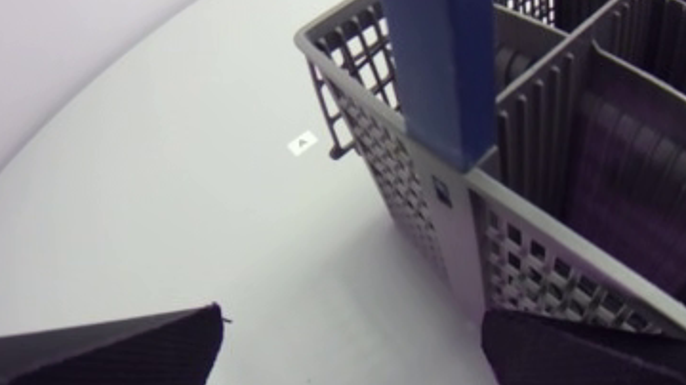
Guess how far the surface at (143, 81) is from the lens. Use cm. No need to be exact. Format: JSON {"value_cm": 43}
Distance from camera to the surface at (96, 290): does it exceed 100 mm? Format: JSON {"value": true}
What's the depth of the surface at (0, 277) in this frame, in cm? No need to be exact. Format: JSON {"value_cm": 33}
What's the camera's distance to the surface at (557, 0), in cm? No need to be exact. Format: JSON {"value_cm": 21}
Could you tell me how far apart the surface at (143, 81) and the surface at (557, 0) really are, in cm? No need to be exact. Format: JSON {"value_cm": 41}
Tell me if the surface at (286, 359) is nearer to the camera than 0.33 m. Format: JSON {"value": true}
